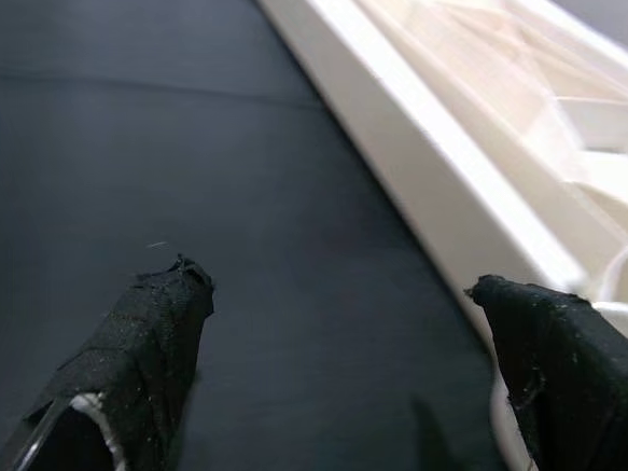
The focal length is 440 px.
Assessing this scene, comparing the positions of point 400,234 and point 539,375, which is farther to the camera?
point 400,234

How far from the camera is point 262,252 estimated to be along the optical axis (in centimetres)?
17.7

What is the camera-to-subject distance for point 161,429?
74 millimetres

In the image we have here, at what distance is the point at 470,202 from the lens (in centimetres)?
16.9

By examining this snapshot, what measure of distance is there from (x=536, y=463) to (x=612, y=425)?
23 millimetres

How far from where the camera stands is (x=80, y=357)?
65 millimetres

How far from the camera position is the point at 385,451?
0.135 meters

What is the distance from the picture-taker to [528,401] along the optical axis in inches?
3.19

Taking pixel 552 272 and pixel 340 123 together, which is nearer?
pixel 552 272

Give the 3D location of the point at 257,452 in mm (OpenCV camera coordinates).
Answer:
(-16, 60, 122)

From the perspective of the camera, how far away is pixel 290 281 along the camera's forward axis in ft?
0.559

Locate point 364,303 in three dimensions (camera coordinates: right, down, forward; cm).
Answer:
(2.0, 2.7, 17.3)

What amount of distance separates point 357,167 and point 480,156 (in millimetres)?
69

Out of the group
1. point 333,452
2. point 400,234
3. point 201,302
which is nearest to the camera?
point 201,302

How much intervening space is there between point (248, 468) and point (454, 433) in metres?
0.068

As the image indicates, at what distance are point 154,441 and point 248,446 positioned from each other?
0.056 meters

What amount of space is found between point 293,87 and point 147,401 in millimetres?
233

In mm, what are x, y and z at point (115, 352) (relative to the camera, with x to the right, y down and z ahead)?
(-30, 17, 65)

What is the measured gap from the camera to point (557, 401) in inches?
2.85

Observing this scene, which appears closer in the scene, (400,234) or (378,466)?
(378,466)

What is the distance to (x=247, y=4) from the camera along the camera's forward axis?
341mm

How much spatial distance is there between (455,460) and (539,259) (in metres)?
0.071

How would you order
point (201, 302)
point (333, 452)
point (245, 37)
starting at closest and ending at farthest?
1. point (201, 302)
2. point (333, 452)
3. point (245, 37)
